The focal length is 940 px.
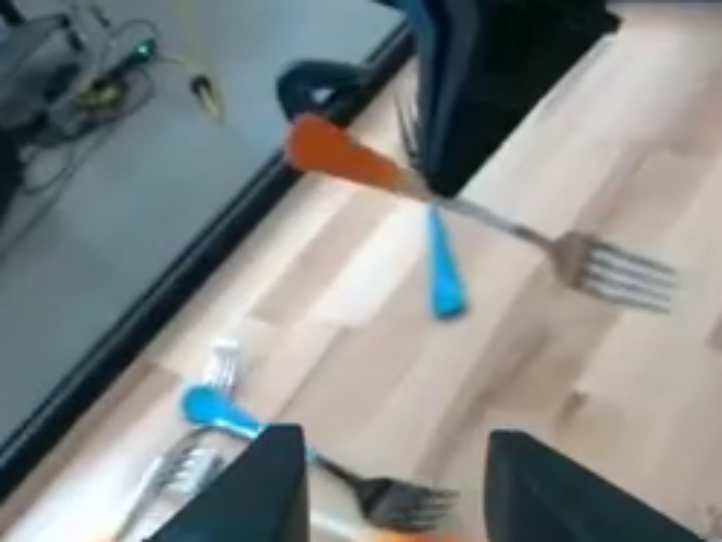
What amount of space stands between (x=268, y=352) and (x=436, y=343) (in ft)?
0.343

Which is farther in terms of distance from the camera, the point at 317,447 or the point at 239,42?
the point at 239,42

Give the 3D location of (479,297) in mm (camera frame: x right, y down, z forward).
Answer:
(64, 15, 519)

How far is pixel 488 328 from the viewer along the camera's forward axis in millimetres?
498

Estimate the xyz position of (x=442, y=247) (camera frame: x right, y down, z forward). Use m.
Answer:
(0.047, -0.013, 0.554)

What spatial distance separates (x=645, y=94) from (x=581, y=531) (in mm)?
555

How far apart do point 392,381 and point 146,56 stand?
9.281 feet

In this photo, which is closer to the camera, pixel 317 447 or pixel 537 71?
pixel 537 71

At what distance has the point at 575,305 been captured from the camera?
0.488m

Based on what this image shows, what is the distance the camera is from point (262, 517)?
0.261ft

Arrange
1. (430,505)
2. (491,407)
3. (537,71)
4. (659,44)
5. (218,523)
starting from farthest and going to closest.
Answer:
1. (659,44)
2. (491,407)
3. (430,505)
4. (537,71)
5. (218,523)

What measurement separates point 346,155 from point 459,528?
191 mm

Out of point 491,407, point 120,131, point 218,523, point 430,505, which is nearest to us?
point 218,523

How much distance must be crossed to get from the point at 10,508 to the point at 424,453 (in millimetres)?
254

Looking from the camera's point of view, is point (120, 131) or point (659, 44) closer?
point (659, 44)

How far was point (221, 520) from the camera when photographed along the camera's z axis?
0.079 meters

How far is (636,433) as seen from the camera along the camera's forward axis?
41.9 centimetres

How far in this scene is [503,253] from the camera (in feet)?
1.763

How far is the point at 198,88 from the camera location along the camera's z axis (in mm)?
2801

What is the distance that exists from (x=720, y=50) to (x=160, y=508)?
0.434 metres

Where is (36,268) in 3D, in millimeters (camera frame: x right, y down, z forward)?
(-860, -7, 2444)

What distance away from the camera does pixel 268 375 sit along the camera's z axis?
0.536m

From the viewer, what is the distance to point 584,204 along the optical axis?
54.1cm
